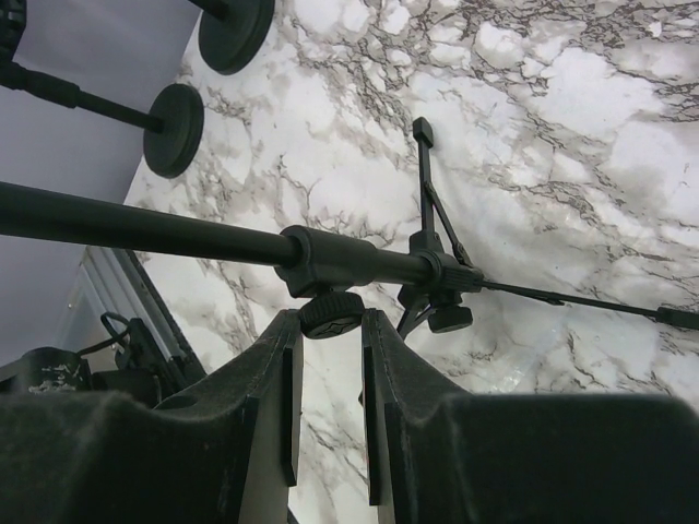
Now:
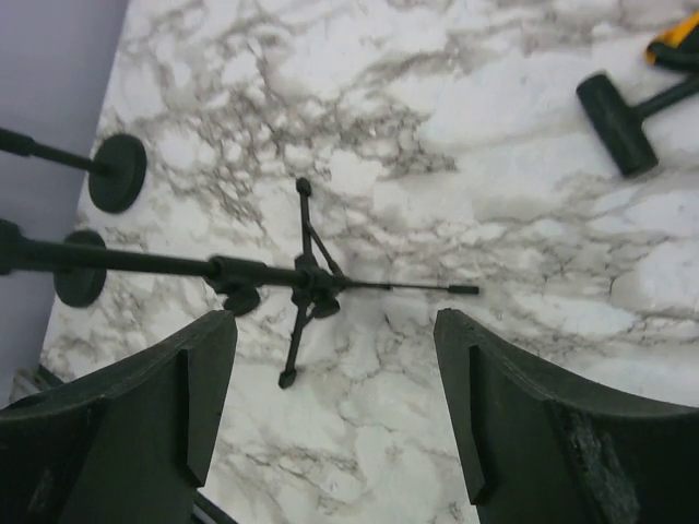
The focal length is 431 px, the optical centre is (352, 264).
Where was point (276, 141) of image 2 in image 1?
[468, 15]
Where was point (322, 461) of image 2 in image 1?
hidden
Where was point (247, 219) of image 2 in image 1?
[390, 124]
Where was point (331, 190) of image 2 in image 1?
[539, 114]
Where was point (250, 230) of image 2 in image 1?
[390, 141]
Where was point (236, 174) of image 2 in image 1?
[391, 53]
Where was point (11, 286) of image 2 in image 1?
[101, 131]
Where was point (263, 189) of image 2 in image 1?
[426, 85]
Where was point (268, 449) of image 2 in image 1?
[336, 431]
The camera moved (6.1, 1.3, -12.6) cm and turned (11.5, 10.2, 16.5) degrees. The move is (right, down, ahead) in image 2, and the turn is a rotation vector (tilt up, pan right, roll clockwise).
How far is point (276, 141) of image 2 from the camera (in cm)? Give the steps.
Same point in image 1: (468, 15)
Lens distortion: small
Corrected for the turn = (468, 15) rotated by (-11.5, -10.2, -16.5) degrees = (328, 113)
Shift in x = 328 − 276 = 52 px
Pixels from centre = 328 − 352 = -24 px
Depth = (focal length × move right − pixels from centre × move ahead) ÷ shift = (431 × 6.1 − (-24) × (-12.6)) ÷ 52 = (2629.1 − 302.4) ÷ 52 = 2326.7 ÷ 52 = 44.7 cm
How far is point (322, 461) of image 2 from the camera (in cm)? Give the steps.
Same point in image 1: hidden, so can't triangulate
Depth ≈ 37.9 cm
